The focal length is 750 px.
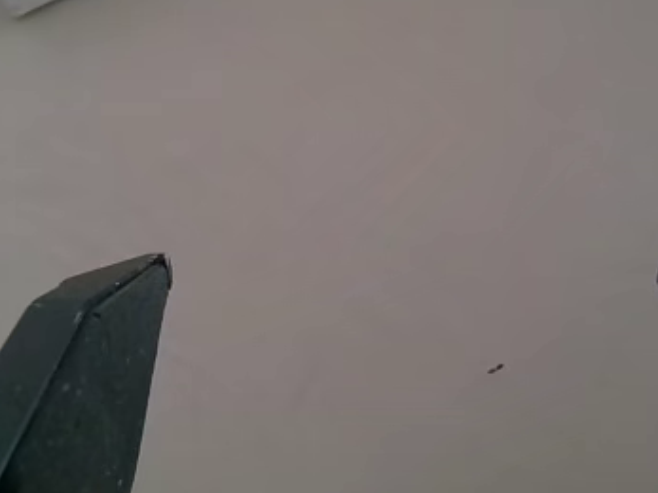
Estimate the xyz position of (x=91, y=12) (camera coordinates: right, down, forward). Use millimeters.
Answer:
(-81, -80, 254)

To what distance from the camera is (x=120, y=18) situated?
0.252 meters

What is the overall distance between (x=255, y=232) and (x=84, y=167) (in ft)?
0.195

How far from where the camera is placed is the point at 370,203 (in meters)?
0.220

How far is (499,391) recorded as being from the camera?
195mm

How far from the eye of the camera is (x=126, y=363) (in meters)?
0.085

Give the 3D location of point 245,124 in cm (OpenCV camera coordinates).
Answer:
(-2.6, -3.8, 23.4)

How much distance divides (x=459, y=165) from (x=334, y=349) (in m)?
0.068

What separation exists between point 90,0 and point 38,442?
0.224 metres

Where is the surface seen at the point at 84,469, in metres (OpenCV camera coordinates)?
(-0.023, 0.021, 0.072)

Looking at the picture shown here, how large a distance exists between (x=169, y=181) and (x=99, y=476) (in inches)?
6.29

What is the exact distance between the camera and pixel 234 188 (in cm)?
22.5

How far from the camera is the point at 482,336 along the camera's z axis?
0.203 meters

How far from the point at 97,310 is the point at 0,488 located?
0.077ft

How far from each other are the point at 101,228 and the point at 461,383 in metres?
0.114

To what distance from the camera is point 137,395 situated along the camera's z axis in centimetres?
9.0

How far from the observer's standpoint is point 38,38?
25.1 cm

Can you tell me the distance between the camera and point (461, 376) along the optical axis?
19.9 centimetres
